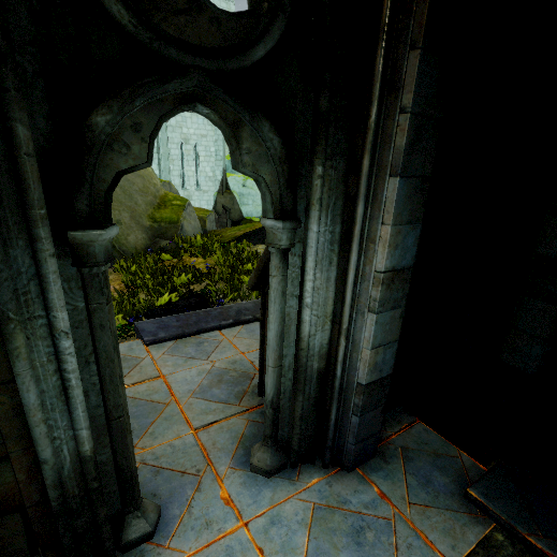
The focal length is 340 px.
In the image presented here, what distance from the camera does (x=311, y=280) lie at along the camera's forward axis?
2.45m

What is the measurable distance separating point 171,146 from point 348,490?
24.5 m

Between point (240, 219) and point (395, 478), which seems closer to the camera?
point (395, 478)

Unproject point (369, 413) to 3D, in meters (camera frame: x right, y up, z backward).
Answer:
(0.79, -1.17, -2.86)

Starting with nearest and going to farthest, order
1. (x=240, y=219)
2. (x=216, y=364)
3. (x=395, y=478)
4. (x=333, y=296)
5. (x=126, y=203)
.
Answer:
(x=333, y=296), (x=395, y=478), (x=216, y=364), (x=126, y=203), (x=240, y=219)

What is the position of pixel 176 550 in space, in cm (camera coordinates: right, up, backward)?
(-72, -192, -235)

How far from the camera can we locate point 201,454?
315 centimetres

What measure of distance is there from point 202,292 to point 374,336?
515cm

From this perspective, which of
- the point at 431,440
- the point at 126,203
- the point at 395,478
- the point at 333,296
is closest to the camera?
the point at 333,296

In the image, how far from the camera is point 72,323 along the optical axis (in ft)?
6.00

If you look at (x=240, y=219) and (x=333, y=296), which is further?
(x=240, y=219)

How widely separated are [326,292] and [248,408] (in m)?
1.95

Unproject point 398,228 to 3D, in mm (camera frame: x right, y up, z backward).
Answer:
(824, 339, -2329)

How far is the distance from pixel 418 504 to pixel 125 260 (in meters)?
8.98

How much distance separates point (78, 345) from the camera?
1874 millimetres

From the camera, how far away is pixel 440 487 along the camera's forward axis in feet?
9.36

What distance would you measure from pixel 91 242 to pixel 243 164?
3.04ft

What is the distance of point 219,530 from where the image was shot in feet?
8.14

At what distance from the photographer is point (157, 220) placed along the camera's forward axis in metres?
11.6

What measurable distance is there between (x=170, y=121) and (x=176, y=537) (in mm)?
24659

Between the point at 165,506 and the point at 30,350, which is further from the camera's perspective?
the point at 165,506

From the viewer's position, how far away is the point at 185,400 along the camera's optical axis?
3.84 m

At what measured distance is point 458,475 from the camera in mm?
2974
